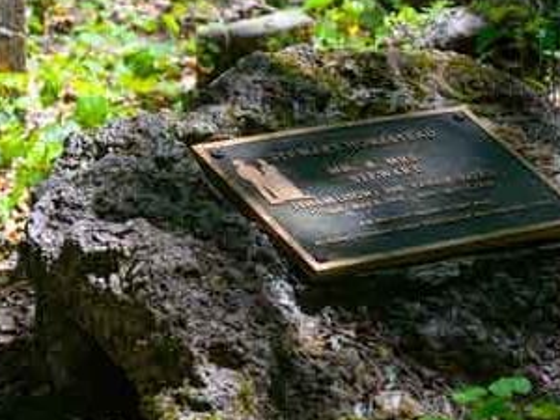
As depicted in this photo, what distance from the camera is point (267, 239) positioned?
12.3ft

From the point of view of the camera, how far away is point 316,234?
3.71 metres

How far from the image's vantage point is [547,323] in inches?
145

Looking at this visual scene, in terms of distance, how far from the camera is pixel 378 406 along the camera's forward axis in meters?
3.42

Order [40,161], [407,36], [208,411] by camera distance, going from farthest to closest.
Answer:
[407,36] → [40,161] → [208,411]

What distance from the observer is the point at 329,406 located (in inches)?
134

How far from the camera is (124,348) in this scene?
356cm

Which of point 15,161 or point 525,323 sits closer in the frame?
point 525,323

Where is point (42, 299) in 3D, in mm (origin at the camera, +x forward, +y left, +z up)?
(3880, 627, -237)

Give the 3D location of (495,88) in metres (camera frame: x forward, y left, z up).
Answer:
(4.51, -0.65, 0.37)

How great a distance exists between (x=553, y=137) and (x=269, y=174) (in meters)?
0.92

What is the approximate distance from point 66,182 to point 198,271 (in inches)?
21.8

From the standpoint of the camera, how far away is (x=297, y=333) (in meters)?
3.54

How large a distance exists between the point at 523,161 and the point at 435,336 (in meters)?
0.73

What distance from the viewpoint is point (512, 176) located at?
13.2 ft

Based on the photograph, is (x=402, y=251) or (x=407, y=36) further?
(x=407, y=36)

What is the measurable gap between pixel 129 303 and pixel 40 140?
1.90 meters

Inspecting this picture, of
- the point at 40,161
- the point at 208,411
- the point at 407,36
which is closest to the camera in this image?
the point at 208,411

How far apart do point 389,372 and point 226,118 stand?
1063 millimetres

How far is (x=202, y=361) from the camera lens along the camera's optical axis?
3439mm

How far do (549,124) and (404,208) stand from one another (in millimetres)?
786

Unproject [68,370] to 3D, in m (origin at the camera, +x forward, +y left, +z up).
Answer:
(3.88, 0.56, -0.42)

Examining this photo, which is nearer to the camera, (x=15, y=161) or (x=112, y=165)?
(x=112, y=165)
